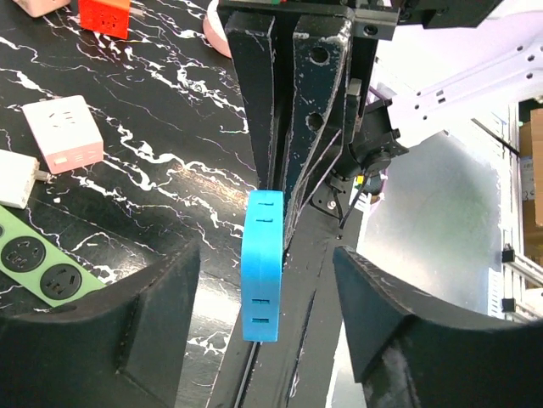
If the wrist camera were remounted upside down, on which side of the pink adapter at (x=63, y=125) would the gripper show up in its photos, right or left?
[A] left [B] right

[A]

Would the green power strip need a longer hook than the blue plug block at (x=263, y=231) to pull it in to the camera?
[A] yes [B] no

[A]

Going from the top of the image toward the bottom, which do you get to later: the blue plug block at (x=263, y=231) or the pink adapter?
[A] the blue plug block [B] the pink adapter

[A]

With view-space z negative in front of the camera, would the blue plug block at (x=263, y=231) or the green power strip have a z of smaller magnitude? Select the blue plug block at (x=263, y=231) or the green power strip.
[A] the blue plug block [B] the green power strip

[A]

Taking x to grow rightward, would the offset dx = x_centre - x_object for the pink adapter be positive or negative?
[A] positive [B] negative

[A]

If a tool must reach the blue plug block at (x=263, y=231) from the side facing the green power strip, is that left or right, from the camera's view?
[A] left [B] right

[A]

